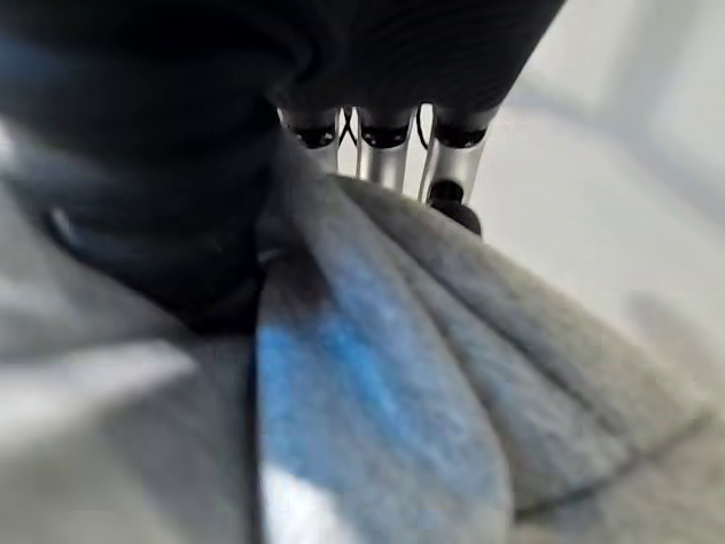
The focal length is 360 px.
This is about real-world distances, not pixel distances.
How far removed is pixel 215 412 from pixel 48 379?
2.8 centimetres

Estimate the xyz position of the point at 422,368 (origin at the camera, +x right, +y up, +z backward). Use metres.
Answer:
(0.011, -0.017, -0.065)

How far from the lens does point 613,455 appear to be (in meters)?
0.068

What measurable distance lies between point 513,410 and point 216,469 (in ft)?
0.178

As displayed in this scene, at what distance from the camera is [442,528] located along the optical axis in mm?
56

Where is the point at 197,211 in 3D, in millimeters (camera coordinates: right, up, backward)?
(-29, 11, -64)

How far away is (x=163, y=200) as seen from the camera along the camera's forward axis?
0.059 m

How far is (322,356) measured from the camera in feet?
0.226

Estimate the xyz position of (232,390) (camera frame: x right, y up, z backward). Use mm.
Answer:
(-26, -23, -69)

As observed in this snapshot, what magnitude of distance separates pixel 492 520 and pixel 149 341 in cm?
6.8

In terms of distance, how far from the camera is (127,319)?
0.220ft

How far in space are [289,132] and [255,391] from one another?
6.1 centimetres

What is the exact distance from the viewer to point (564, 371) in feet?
0.236

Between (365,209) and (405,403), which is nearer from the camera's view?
(405,403)

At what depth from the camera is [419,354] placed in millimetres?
66

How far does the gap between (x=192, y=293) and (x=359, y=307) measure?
3.6 centimetres

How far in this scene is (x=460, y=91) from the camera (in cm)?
8.3

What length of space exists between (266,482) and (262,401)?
0.014 metres

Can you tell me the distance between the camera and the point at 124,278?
67 millimetres

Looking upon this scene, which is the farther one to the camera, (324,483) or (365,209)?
(365,209)
